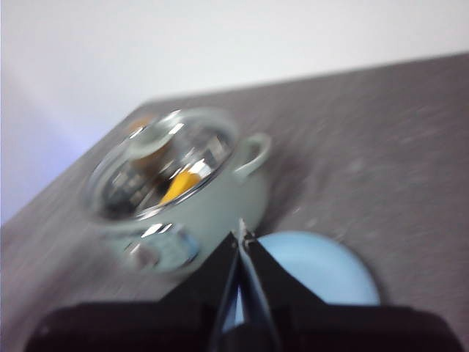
Q: fingertips—the plate @ (316, 267) distance? A rough figure will do.
A: 284 millimeters in a straight line.
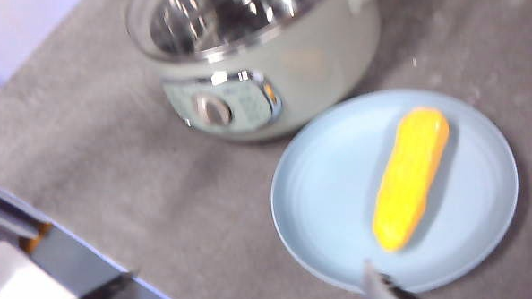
Q: fingertips—the corn @ (411, 177) distance? A rough figure will do.
A: 234 millimeters in a straight line.
